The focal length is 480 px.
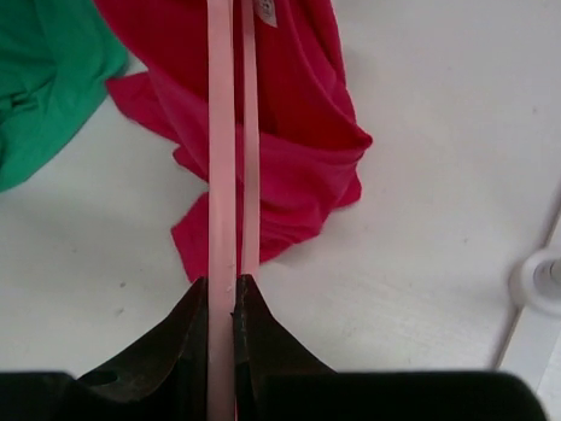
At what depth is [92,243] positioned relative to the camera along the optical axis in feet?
1.587

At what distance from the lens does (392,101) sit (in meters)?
0.505

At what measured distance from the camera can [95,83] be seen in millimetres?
551

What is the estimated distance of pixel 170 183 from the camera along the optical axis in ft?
1.639

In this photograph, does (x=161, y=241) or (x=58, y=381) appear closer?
(x=58, y=381)

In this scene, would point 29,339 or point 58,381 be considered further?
point 29,339

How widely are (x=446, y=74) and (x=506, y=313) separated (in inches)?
9.80

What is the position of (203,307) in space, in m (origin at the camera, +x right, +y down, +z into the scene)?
(-0.018, 0.023, 0.112)

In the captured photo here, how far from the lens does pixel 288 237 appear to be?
0.408 meters

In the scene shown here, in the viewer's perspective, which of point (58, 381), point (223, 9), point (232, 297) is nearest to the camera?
point (58, 381)

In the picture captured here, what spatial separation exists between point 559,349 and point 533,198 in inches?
5.23

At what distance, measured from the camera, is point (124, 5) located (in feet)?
0.720

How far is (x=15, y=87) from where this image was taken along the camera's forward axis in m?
0.540

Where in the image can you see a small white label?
(263, 4)

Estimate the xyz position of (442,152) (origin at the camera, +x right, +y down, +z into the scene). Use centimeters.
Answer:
(15.6, -5.6, 47.5)

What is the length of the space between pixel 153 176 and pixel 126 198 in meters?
0.038

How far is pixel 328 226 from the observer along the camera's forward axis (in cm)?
46.0

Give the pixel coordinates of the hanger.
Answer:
(217, 112)

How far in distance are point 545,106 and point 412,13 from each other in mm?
176
